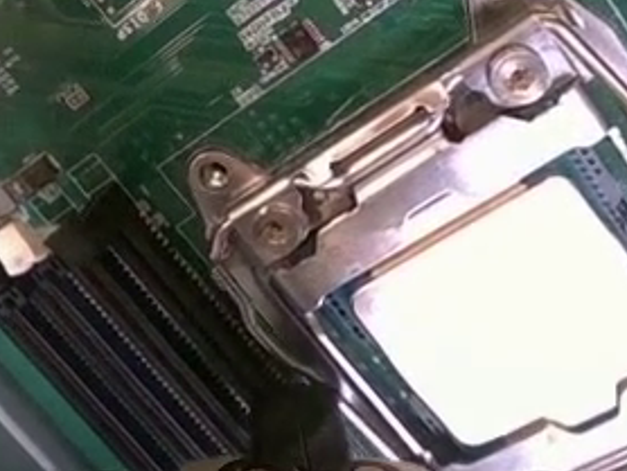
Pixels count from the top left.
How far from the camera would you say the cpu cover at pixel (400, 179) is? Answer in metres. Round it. 0.14m or so.
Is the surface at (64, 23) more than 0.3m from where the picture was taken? no
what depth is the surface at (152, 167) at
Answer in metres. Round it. 0.15m, roughly.
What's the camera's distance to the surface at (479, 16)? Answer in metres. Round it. 0.14m.
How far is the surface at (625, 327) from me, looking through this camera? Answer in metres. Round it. Estimated at 0.15m.
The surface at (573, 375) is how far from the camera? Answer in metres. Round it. 0.16m, roughly.
